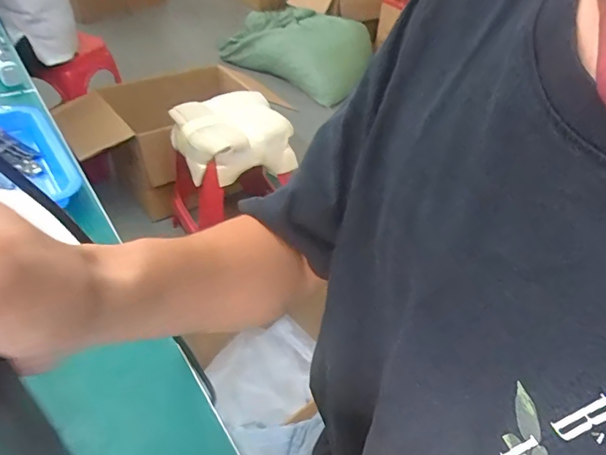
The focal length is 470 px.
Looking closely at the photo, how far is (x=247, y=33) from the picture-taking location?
275.0 cm

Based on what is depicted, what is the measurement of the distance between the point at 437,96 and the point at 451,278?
10.0 cm

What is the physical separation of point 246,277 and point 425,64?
6.72 inches

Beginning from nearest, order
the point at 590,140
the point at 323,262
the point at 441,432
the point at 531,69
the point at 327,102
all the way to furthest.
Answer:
1. the point at 590,140
2. the point at 531,69
3. the point at 441,432
4. the point at 323,262
5. the point at 327,102

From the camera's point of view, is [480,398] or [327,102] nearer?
[480,398]

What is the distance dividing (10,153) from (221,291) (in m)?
0.52

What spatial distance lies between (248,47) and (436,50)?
269.4 cm

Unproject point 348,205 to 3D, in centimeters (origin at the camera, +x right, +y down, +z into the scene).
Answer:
(3.1, -1.5, 32.9)

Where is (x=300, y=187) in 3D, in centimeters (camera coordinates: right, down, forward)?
(-0.2, -2.9, 34.4)

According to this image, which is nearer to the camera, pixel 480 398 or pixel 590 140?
pixel 590 140

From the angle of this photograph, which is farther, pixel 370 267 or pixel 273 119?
pixel 273 119

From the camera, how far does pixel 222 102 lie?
1.49 m

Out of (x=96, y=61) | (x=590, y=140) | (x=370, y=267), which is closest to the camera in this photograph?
(x=590, y=140)

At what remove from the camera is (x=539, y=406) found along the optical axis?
0.686ft

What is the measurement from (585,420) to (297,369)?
38.96 inches

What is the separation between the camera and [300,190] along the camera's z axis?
1.126ft

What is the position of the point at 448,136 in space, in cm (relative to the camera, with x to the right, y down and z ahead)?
(7.6, -4.7, 24.9)

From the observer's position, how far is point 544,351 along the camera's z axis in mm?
205

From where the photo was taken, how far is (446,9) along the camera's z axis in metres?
0.28

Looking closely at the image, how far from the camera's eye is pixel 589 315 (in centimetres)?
18.6

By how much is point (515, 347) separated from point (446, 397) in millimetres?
61

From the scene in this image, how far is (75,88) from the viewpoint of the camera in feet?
5.68

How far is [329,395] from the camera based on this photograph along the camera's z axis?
404 mm
